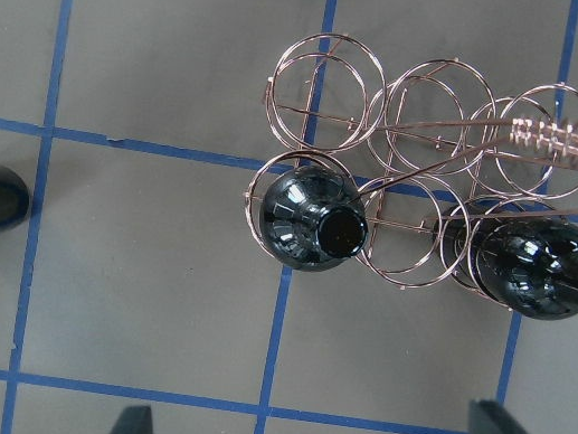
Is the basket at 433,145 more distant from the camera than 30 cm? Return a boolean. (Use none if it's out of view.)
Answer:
true
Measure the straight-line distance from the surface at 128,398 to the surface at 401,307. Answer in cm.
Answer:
28.5 cm
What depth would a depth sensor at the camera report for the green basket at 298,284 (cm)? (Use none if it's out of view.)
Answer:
none
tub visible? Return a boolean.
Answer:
false
